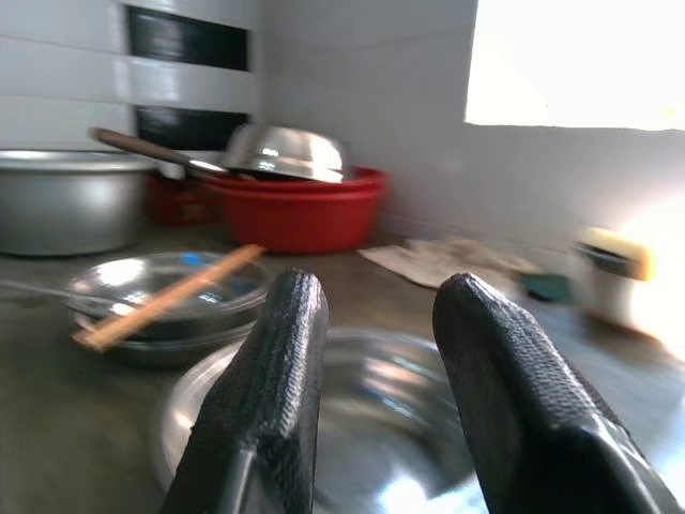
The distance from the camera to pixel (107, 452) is 23.4 cm.
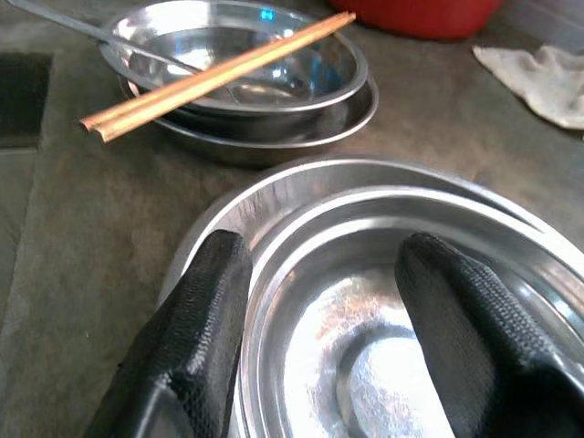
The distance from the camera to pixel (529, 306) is 15.7 cm.
